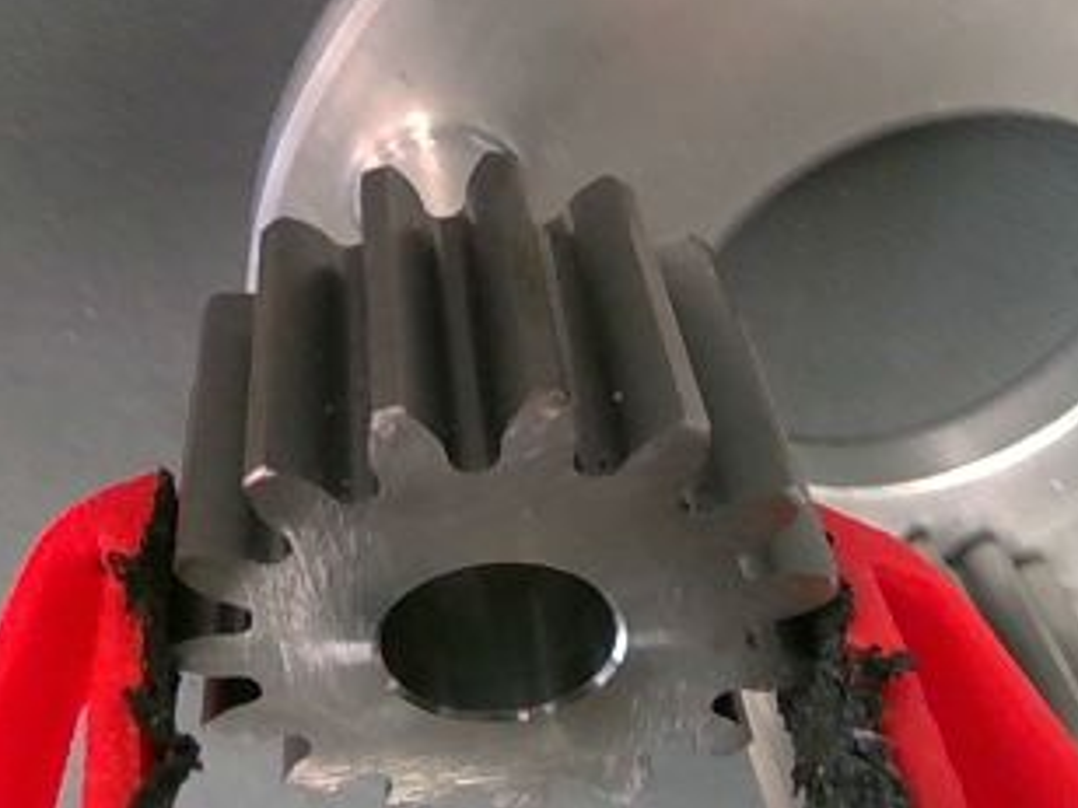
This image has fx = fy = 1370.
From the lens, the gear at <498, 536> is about 0.079 meters away.
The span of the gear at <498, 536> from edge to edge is 0.036 meters.
